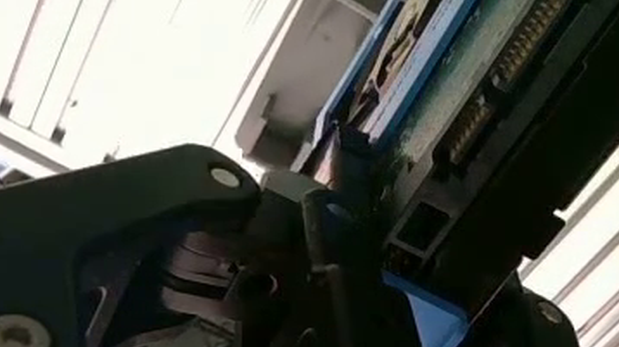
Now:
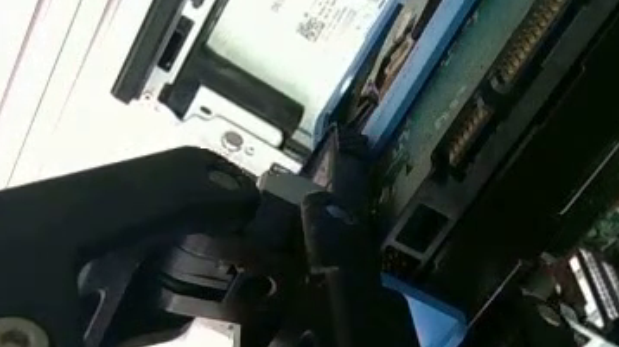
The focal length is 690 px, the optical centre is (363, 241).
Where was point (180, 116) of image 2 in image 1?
out of view
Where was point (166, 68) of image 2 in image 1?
out of view
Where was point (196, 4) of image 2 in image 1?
out of view
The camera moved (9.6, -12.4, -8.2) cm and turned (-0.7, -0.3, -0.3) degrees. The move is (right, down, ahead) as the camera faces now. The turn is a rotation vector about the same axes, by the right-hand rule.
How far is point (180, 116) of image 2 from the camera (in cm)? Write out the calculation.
Match in image 1: out of view, so can't triangulate
Depth ≈ 30.7 cm
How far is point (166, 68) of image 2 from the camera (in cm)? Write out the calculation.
Match in image 1: out of view, so can't triangulate
Depth ≈ 29.8 cm
